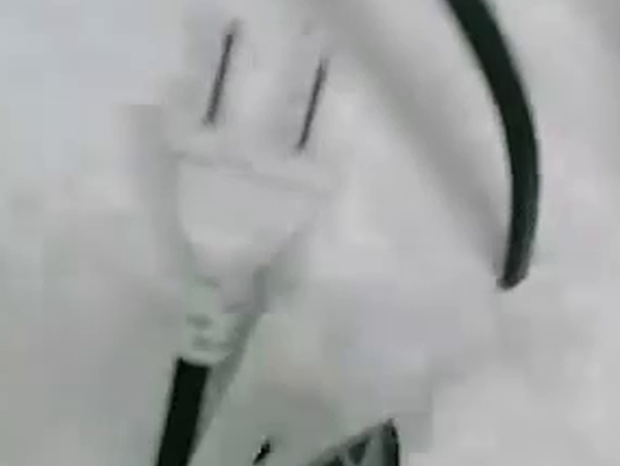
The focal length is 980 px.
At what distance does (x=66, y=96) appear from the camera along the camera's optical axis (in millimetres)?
142

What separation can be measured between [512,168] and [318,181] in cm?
2.9

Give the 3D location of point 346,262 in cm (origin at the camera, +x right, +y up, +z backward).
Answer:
(0.5, -0.4, -14.8)

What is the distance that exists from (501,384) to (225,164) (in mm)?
55

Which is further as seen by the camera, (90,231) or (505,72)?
(90,231)

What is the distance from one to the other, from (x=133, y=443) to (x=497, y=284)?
0.067 metres

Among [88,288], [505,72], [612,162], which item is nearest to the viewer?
[505,72]

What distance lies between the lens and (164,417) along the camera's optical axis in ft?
0.539

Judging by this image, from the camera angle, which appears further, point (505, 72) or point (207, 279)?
point (207, 279)

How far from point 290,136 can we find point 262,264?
0.021 m

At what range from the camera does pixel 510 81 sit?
0.382 feet

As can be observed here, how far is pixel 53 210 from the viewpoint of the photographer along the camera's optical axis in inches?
5.92

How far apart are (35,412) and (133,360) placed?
0.020 metres

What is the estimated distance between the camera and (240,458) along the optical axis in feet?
0.547

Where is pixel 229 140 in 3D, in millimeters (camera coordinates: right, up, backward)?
(-11, 13, -142)

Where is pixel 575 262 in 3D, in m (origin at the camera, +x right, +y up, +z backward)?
(0.040, -0.004, -0.143)

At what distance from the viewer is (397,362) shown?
155 millimetres

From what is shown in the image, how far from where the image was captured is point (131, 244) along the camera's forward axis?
0.151m

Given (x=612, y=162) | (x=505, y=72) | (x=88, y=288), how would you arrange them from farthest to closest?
(x=88, y=288)
(x=612, y=162)
(x=505, y=72)

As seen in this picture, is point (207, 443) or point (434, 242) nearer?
point (434, 242)

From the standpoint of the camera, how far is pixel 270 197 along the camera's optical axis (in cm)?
14.5

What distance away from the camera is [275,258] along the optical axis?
5.88 inches

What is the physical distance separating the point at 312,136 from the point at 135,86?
24mm
